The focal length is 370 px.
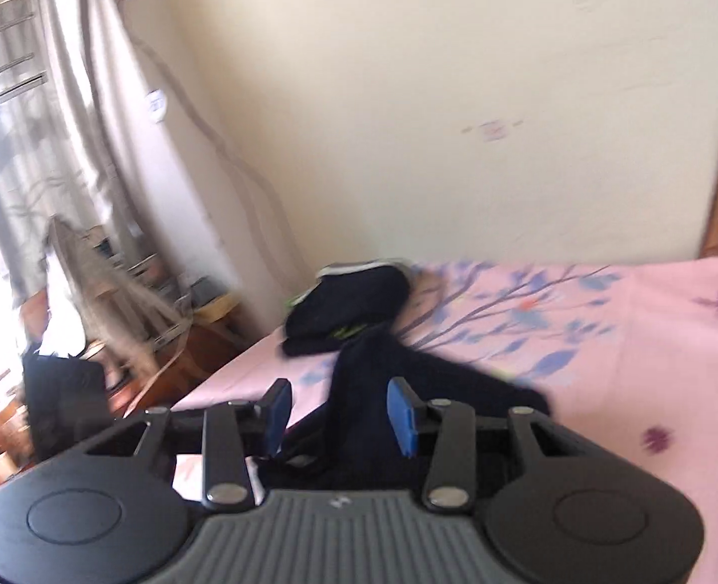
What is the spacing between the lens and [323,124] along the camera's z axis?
2.047ft

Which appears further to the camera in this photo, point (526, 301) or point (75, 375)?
point (526, 301)

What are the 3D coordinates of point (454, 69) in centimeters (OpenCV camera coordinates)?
(13.4, -30.1, 43.2)

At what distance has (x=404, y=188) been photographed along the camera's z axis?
23.61 inches

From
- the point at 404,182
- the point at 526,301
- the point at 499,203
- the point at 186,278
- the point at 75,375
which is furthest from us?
the point at 186,278

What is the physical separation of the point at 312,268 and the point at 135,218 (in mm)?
581

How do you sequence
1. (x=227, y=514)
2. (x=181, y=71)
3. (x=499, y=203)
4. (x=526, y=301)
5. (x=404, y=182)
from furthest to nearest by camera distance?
(x=181, y=71) > (x=404, y=182) > (x=499, y=203) > (x=526, y=301) > (x=227, y=514)

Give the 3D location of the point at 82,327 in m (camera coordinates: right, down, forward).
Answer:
(-0.591, 0.074, 0.639)

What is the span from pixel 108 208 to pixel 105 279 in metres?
0.434

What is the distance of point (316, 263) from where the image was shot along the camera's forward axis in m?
0.848

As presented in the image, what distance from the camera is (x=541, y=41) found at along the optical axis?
33.9 cm

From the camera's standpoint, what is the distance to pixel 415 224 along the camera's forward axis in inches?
24.70

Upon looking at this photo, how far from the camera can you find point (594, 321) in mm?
334

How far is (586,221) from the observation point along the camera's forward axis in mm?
433

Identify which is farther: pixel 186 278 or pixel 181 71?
pixel 186 278

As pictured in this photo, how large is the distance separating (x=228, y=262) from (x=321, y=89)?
16.89 inches

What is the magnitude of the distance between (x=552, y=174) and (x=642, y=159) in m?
0.131

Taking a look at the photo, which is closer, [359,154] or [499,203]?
[499,203]

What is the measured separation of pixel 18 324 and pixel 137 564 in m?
1.648

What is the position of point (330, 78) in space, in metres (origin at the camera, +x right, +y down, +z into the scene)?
(-0.044, -0.361, 0.559)

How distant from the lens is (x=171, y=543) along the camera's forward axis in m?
0.040

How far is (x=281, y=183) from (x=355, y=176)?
21.2 cm

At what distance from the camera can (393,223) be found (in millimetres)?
656
